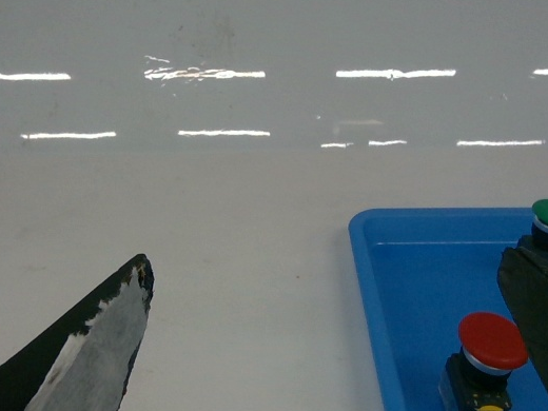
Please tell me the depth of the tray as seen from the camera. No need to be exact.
16 inches
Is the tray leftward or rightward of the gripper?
right
